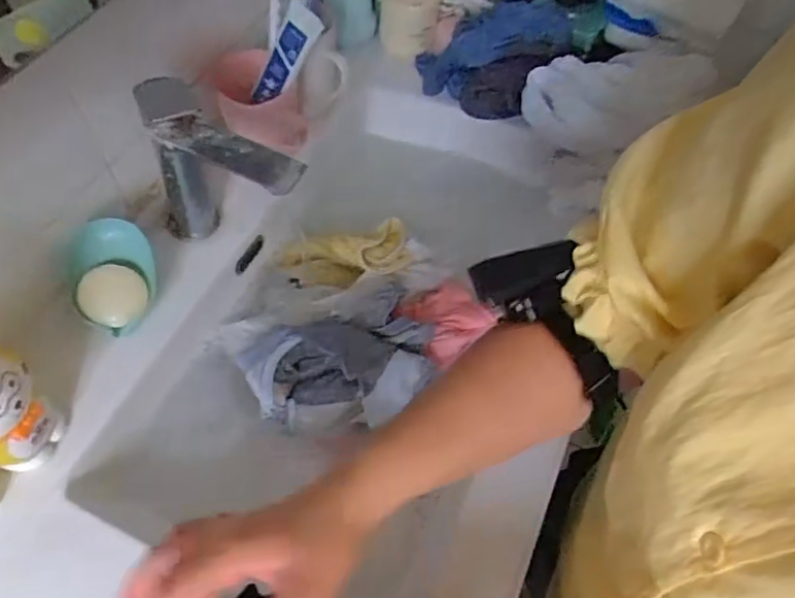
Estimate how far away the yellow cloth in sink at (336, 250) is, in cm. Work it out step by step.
Edges: (278, 268), (408, 238)
Physical span ≈ 15.8 cm
Span in the image = √((408 - 278)² + (268 - 238)²) = 133 px
Focal length ≈ 620 px
Depth = focal length · physical span / span in the image = 620 · 15.8 / 133 = 73.7 cm
